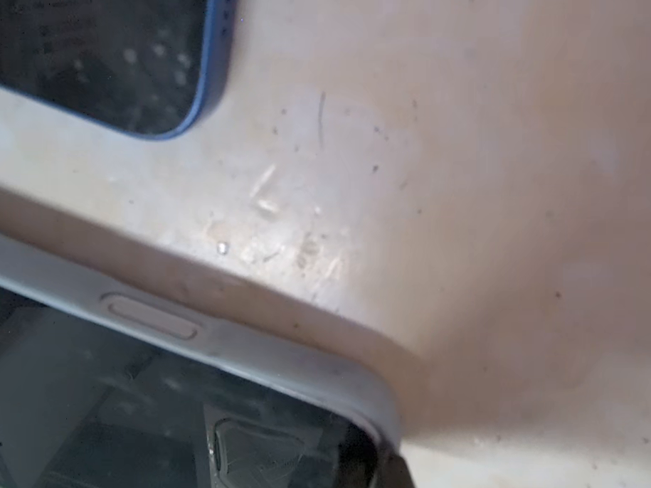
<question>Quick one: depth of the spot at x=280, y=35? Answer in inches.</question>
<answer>2.9</answer>
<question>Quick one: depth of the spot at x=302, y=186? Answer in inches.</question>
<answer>3.3</answer>
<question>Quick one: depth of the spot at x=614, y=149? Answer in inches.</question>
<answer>2.6</answer>
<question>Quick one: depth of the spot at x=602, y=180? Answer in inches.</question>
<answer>2.7</answer>
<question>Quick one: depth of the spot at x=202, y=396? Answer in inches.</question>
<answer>4.0</answer>
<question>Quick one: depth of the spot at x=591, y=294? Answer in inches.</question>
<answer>3.0</answer>
